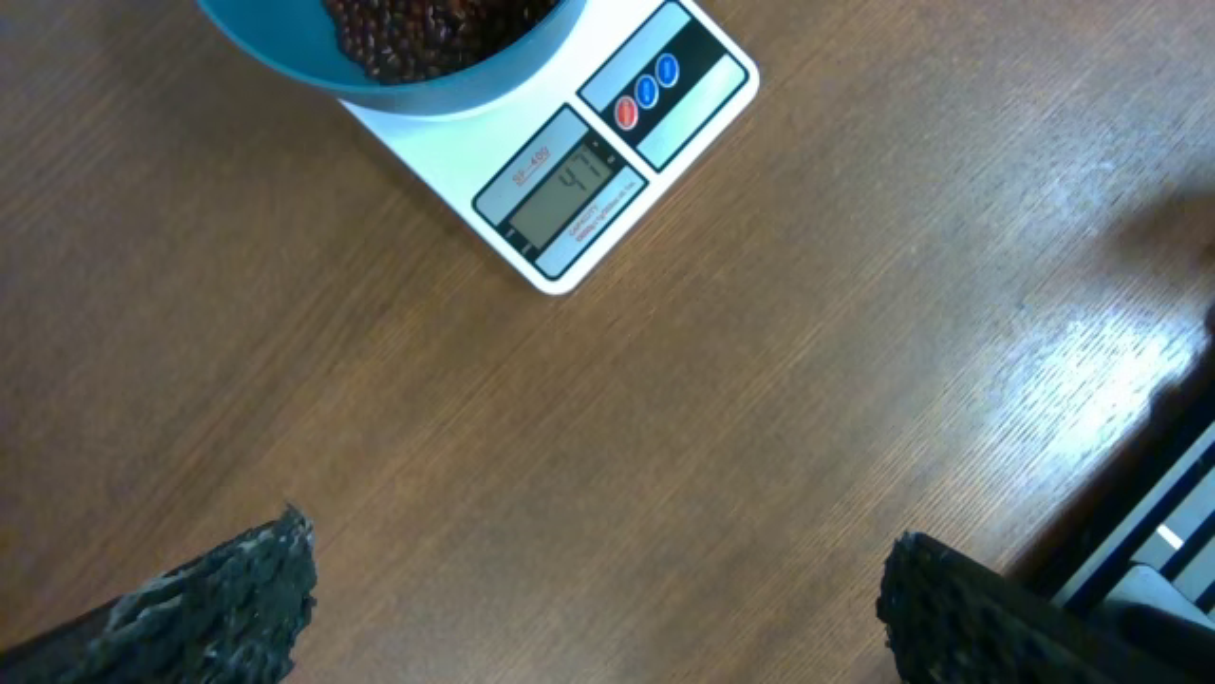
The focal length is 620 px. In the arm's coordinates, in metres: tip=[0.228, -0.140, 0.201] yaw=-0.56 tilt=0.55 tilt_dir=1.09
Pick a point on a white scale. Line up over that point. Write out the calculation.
White scale: pixel (551, 168)
Going straight down, the gripper lands at: (626, 449)
Gap right in the image ≈ -0.036 m
Gap up in the image ≈ 0.135 m
Image right, in the arm's axes = (cos(yaw), sin(yaw)) = (cos(-0.56), sin(-0.56)) = (0.847, -0.531)
Image up, in the arm's axes = (-sin(yaw), cos(yaw)) = (0.531, 0.847)
Move = gap right × image right + gap up × image up = -0.036 × (0.847, -0.531) + 0.135 × (0.531, 0.847) = (0.041, 0.133) m
Goal = tip + move = (0.228, -0.140) + (0.041, 0.133) = (0.269, -0.007) m
Length of the move = √(0.041² + 0.133²) = 0.139 m
Lined up to begin with (within 0.02 m)? 0.139 ≥ 0.02, so no
